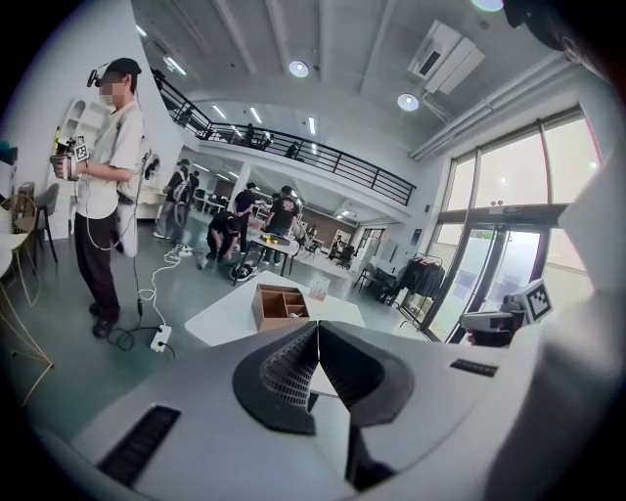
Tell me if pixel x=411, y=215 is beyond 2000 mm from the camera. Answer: yes
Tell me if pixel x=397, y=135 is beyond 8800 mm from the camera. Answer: no
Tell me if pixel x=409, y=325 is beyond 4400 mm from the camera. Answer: no
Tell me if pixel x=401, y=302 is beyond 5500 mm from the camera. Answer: no
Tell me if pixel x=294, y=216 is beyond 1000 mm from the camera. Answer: yes
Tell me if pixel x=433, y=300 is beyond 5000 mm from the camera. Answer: no
